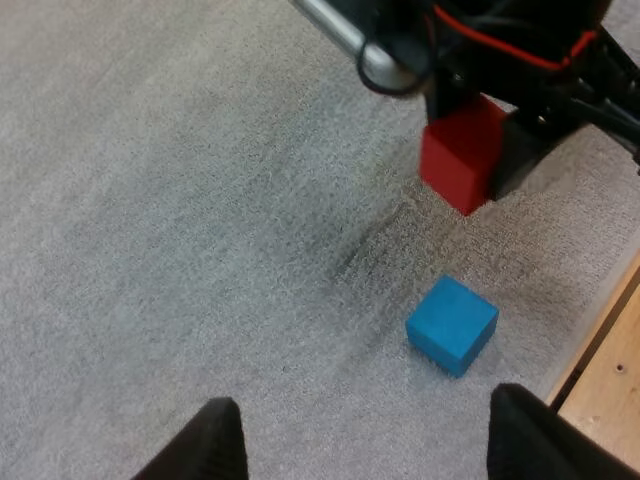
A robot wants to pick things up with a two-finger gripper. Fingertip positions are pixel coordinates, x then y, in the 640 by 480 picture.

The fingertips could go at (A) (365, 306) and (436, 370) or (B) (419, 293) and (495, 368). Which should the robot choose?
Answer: B

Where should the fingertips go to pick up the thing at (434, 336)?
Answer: [[412, 305], [495, 363]]

